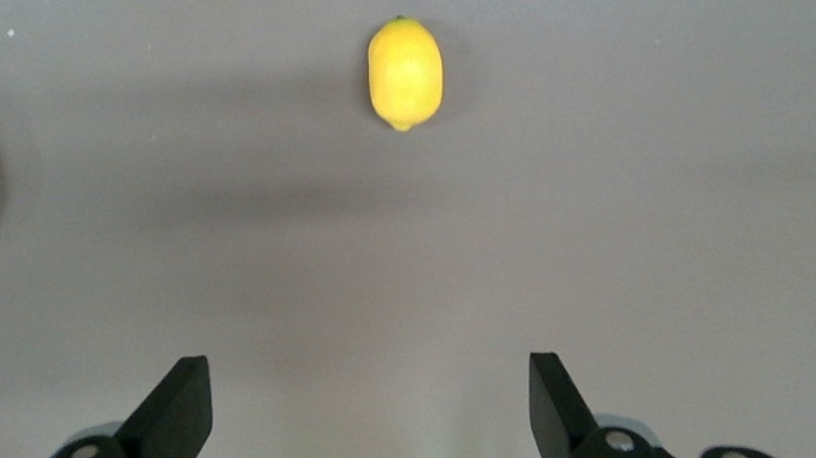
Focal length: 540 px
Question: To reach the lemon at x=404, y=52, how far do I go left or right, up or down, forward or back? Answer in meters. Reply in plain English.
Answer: For the tool tip to get to the lemon at x=404, y=52, move it 0.012 m right, 0.118 m up and 0.268 m forward.

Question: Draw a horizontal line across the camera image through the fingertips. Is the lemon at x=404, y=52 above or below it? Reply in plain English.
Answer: The lemon at x=404, y=52 appears above the fingertips in the camera image.

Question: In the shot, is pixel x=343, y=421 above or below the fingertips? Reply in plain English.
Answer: In the shot, pixel x=343, y=421 is below the fingertips.

